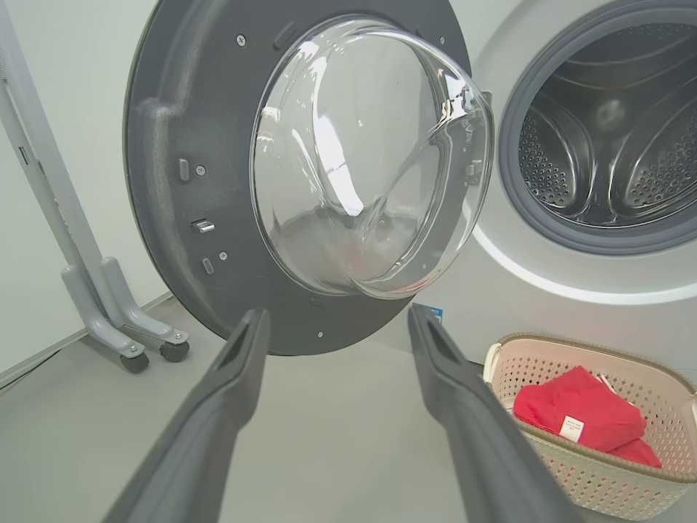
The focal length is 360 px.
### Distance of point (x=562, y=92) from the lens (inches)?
30.1 in

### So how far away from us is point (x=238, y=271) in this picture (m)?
0.339 m

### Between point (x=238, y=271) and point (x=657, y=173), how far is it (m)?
0.887 m

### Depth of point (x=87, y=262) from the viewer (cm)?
70.9 cm

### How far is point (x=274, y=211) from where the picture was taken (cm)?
35.1 cm

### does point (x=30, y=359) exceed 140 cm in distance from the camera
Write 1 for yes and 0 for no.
0

